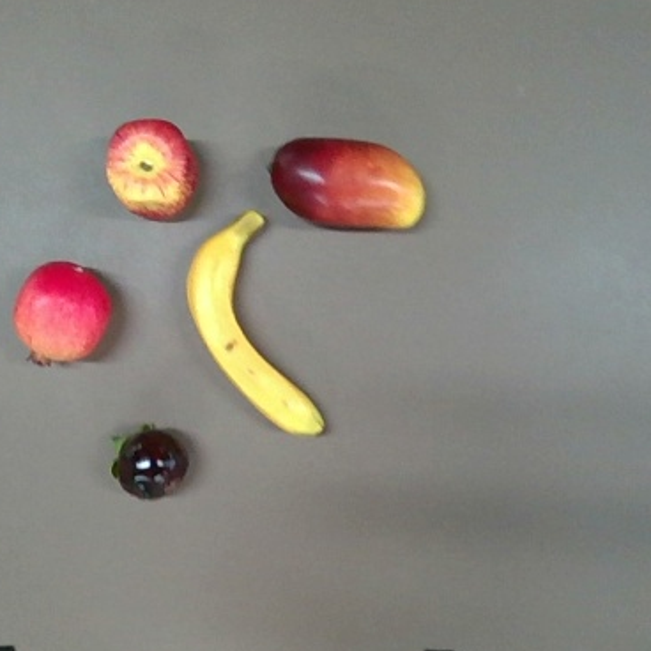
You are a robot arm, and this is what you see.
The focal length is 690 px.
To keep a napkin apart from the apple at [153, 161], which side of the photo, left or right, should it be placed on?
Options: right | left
right

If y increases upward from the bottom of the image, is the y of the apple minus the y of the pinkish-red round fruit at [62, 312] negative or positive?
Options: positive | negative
positive

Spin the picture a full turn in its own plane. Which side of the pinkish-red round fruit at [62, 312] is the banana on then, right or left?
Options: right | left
right

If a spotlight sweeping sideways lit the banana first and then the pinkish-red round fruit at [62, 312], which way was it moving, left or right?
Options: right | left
left

